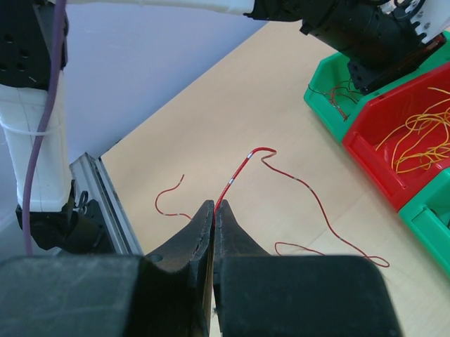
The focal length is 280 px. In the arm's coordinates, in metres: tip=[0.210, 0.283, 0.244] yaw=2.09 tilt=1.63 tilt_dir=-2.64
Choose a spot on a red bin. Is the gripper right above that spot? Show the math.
Red bin: at (387, 112)
Going straight down, the gripper lands at: (302, 317)
Offset right in the picture ≈ 0.156 m
Offset up in the picture ≈ 0.195 m
Picture right, in the arm's axes = (cos(yaw), sin(yaw)) = (cos(2.09), sin(2.09)) = (-0.496, 0.868)
Picture up, in the arm's axes = (-sin(yaw), cos(yaw)) = (-0.868, -0.496)
Move = offset right · picture right + offset up · picture up = 0.156 · (-0.496, 0.868) + 0.195 · (-0.868, -0.496) = (-0.247, 0.039) m
Goal = tip + move = (0.210, 0.283) + (-0.247, 0.039) = (-0.037, 0.322) m
Distance to move = √((-0.247)² + 0.039²) = 0.250 m
Lined up (within 0.02 m)? 0.250 ≥ 0.02, so no
